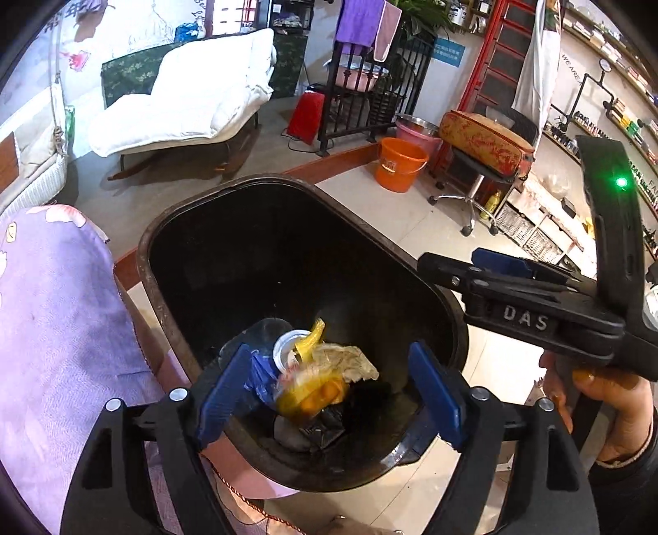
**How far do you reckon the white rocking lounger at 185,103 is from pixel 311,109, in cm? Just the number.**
70.6

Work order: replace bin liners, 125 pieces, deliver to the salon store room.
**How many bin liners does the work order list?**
125 pieces

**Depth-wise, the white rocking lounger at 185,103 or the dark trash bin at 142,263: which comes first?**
dark trash bin

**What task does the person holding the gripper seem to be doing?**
They seem to be picking up or dropping off rubbish at a bin.

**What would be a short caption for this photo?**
Gripper reaching over a bin of rubbish

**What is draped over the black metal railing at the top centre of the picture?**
Purple and pink towels

